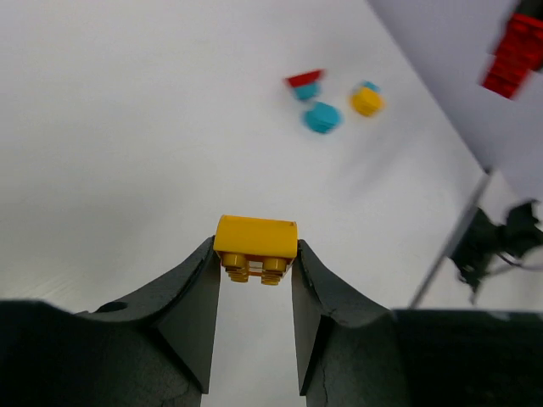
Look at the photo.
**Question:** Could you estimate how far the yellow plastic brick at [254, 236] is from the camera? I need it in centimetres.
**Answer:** 12.9 cm.

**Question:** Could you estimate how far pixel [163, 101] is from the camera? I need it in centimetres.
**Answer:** 45.0 cm.

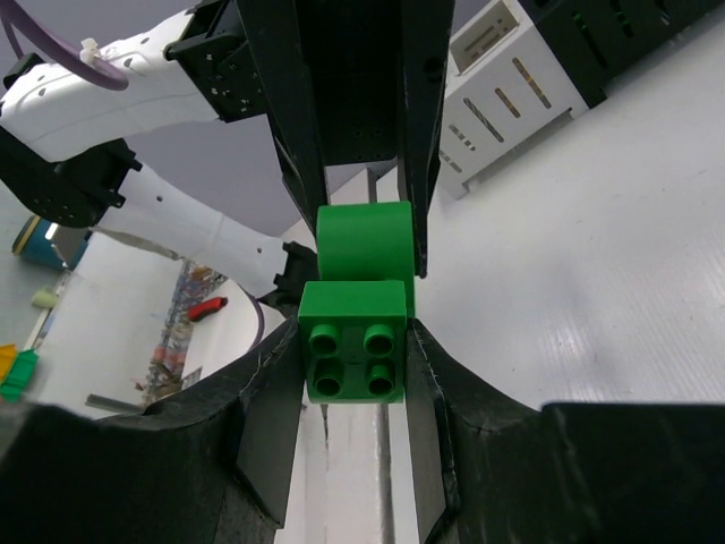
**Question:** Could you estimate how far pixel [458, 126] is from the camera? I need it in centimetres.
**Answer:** 51.1 cm.

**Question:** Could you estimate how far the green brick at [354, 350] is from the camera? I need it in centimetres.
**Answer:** 13.5 cm.

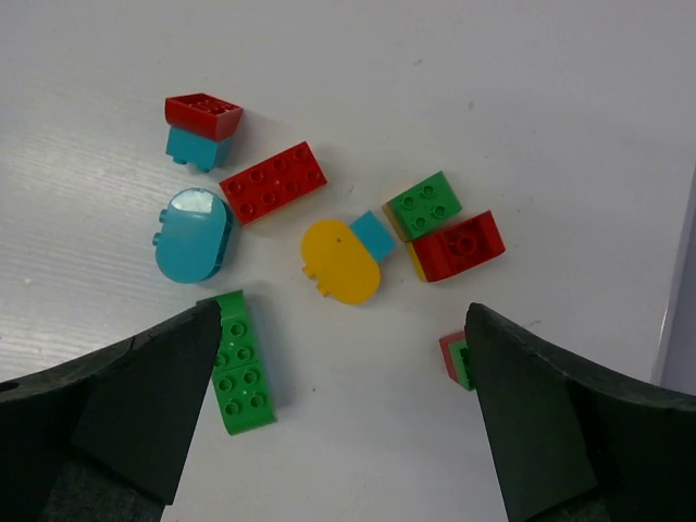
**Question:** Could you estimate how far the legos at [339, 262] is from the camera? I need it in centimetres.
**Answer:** 28.9 cm.

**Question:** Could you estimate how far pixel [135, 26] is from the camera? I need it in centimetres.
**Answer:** 30.0 cm.

